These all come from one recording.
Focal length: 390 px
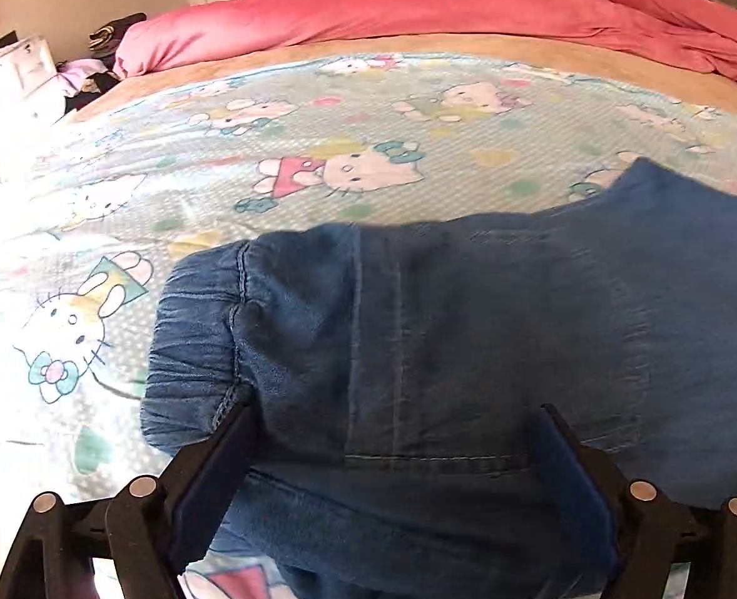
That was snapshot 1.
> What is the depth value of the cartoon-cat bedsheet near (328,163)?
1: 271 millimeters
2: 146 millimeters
1
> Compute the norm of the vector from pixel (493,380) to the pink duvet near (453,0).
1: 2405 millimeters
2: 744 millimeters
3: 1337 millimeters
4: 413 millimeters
2
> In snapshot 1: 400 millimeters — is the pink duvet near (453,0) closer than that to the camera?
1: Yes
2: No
2
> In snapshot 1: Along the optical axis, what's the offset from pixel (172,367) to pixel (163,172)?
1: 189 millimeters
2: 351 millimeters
1
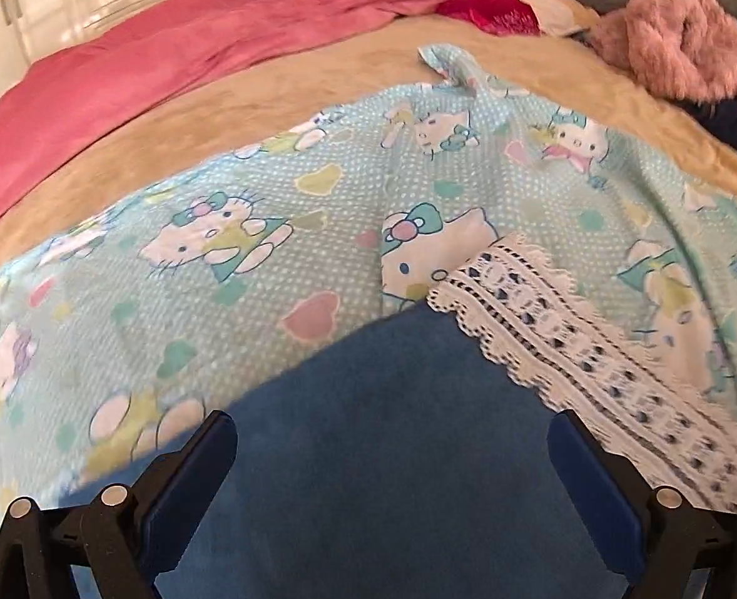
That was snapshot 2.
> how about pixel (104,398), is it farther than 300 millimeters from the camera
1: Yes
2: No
2
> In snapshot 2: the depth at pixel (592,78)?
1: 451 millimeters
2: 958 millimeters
1
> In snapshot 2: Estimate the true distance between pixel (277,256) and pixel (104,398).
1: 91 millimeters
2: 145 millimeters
2
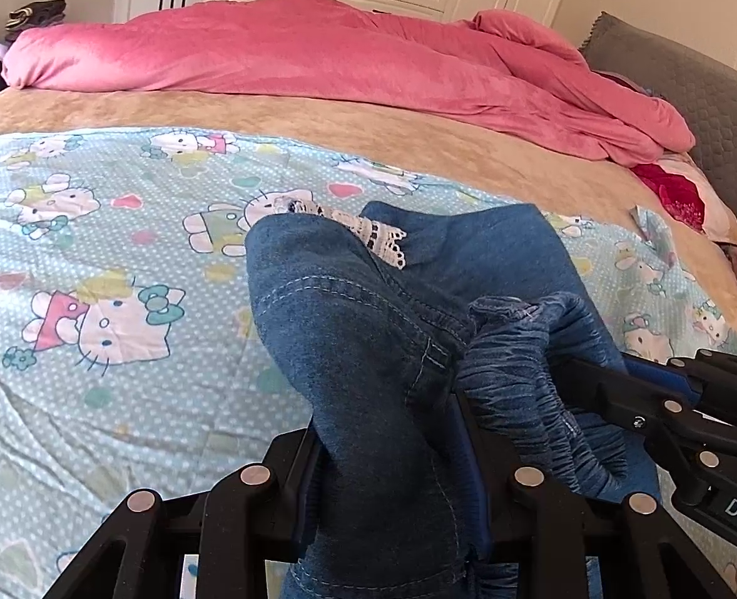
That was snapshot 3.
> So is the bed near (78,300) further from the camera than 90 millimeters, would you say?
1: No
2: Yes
2
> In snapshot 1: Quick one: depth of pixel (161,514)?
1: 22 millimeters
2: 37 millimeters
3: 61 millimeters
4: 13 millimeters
3
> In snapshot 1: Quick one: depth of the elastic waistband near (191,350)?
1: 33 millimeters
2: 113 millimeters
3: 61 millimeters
2
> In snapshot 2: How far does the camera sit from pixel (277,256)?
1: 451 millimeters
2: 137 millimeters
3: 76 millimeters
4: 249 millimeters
4
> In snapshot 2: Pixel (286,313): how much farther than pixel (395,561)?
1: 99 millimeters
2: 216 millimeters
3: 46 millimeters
1
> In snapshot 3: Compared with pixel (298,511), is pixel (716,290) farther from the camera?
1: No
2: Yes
2
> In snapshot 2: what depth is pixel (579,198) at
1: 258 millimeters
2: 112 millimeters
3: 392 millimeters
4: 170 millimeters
1
